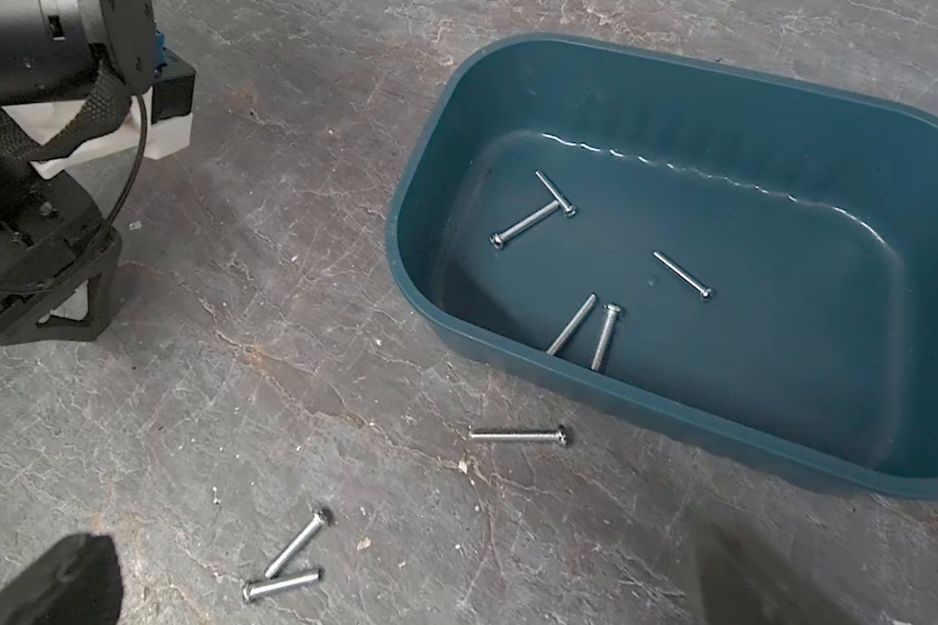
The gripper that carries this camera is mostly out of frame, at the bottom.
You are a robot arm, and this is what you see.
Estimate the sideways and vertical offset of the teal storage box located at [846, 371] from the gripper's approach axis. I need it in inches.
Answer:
Right: 8.0 inches / down: 3.9 inches.
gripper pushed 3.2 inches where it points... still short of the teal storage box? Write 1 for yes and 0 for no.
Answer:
1
